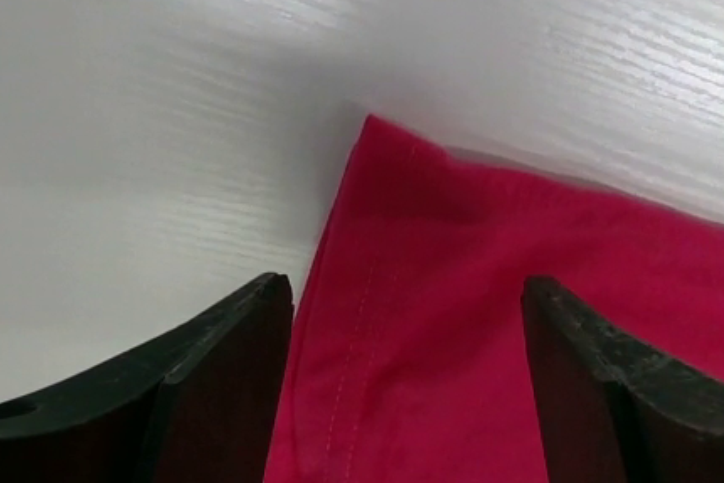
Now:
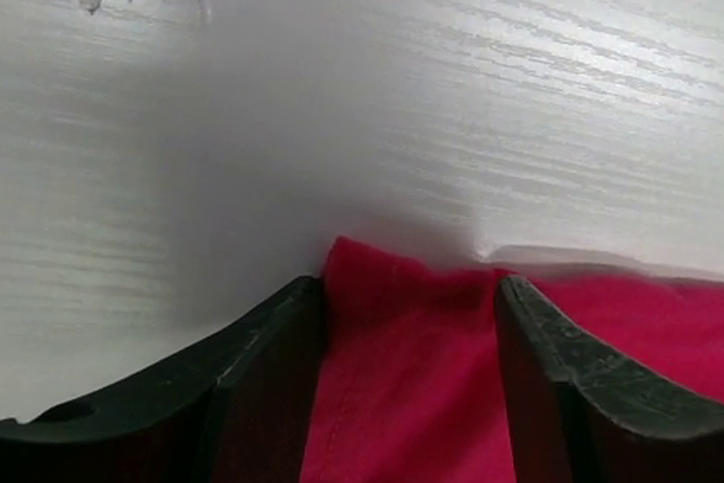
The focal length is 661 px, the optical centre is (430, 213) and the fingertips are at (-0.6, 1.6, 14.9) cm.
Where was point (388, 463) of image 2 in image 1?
[410, 343]
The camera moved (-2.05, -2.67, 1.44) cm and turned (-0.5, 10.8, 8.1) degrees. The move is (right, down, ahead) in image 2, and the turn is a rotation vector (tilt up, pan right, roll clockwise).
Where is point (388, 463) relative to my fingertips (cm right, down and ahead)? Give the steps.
In image 1: (410, 343)
Lens distortion: small
Corrected for the turn = (410, 343) rotated by (0.5, -10.8, -8.1) degrees = (302, 350)
Shift in y = 350 - 463 = -113 px
Pixels from centre = 350 - 213 = 137 px
Depth = (focal length · move down - pixels from centre · move ahead) / shift = (661 · (-2.67) - 137 · 1.44) / (-113) = (-1764.87 - 197.28) / (-113) = -1962.15 / (-113) = 17.4 cm
Right of the camera = (x - centre x) · depth / focal length = (388 - 430) · 17.4 / 661 = -1.1 cm
Down from the camera = (y - centre y) · depth / focal length = (463 - 213) · 17.4 / 661 = 6.6 cm
From the fingertips = (right, down, depth) - fingertips = (-1.1, 6.6, 17.4) - (-0.6, 1.6, 14.9) = (-0.5, 5.0, 2.5) cm
Would closing now pinch that exact spot? no
